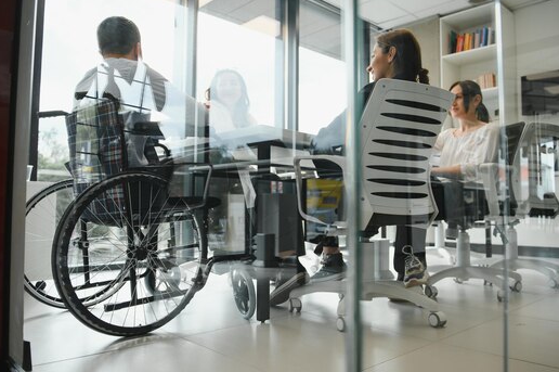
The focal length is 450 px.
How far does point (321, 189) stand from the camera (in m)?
1.53

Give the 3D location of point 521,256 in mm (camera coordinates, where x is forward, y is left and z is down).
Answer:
(654, -348, 101)

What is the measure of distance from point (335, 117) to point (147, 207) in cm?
75

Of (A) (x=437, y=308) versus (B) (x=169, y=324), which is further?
(B) (x=169, y=324)

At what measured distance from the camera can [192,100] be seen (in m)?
1.58

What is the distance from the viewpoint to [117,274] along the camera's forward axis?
5.12ft

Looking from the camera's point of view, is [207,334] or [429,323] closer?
[429,323]

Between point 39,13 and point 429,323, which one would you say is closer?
point 429,323

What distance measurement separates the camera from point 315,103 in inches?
50.5

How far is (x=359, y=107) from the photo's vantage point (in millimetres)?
651

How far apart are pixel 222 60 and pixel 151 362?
3.13 feet

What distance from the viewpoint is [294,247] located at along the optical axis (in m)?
1.62

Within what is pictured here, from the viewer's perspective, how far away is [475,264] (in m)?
0.81

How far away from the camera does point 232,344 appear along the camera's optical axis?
4.46 feet

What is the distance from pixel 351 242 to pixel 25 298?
123cm

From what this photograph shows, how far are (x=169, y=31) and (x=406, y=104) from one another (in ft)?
2.91

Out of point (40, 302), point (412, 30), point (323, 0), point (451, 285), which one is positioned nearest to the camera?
point (412, 30)

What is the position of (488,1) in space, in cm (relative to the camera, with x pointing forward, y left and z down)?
(67, -31, -27)

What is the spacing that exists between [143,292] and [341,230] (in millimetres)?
833

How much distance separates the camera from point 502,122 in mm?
670

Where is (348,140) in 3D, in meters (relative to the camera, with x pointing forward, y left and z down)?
(0.64, -0.10, -0.06)

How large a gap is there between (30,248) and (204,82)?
31.8 inches

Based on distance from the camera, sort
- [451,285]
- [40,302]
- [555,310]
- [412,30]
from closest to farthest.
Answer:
[555,310] < [412,30] < [451,285] < [40,302]
